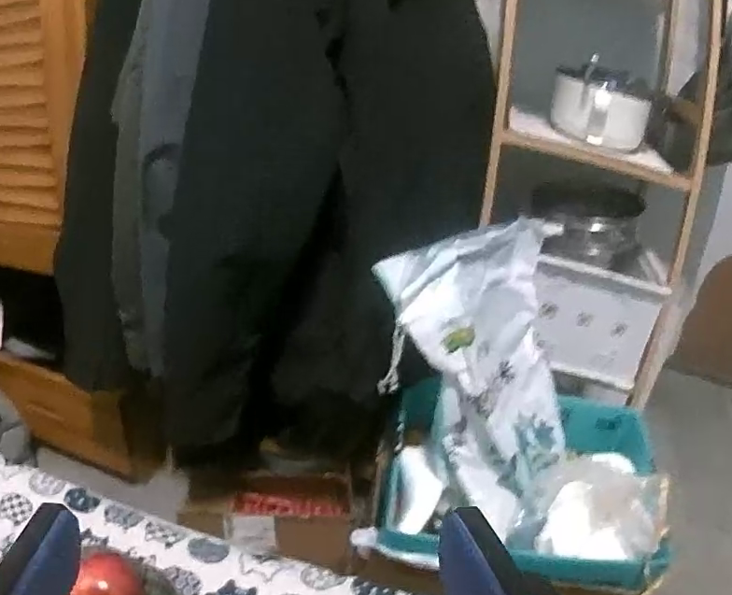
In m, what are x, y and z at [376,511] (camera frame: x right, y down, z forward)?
(0.017, 0.241, 0.625)

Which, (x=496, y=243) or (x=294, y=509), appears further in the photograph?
(x=294, y=509)

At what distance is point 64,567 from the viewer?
0.087 metres

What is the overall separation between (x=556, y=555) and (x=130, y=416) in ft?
2.336

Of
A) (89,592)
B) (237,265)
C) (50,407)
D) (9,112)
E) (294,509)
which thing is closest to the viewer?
(89,592)

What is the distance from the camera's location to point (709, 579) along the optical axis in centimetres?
93.2

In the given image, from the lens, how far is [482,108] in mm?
779

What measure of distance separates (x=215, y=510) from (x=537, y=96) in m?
0.895

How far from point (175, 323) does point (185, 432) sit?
5.76 inches

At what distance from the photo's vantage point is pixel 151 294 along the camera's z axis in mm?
640

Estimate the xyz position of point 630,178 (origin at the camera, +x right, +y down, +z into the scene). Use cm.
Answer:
(48.9, -22.4, 96.4)

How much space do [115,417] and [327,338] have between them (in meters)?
0.435

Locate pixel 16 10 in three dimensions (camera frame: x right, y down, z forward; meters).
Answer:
(-0.445, -0.410, 0.607)

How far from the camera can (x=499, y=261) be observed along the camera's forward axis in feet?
2.127

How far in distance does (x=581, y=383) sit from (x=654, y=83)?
55.5 centimetres

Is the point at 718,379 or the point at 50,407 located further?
the point at 718,379

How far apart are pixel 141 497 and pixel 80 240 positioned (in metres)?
0.537

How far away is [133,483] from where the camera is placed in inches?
38.07

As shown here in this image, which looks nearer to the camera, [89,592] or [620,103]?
[89,592]

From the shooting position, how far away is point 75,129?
62.5cm

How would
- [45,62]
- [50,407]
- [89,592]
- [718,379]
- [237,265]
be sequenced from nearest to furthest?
[89,592] → [237,265] → [45,62] → [50,407] → [718,379]

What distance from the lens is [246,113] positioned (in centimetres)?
55.5

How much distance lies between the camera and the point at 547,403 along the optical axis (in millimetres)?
720
